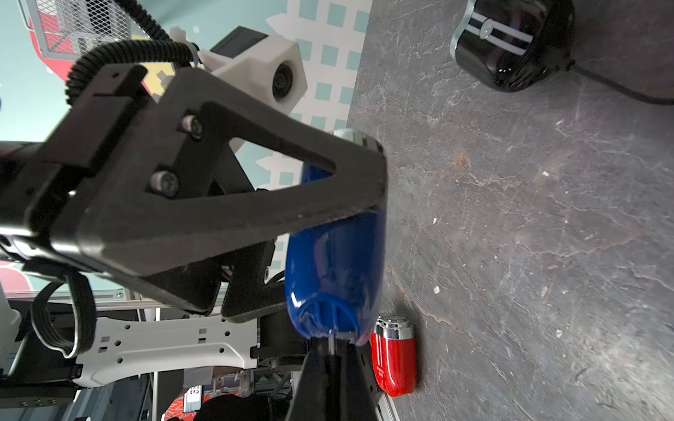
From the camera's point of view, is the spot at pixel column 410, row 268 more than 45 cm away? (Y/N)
N

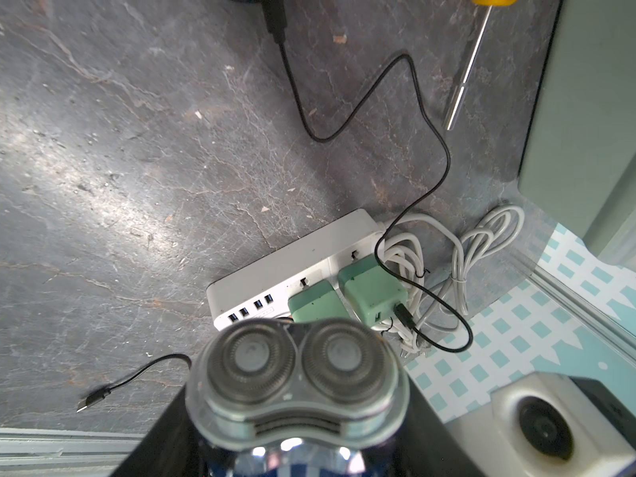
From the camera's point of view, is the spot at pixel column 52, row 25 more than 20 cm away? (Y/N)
N

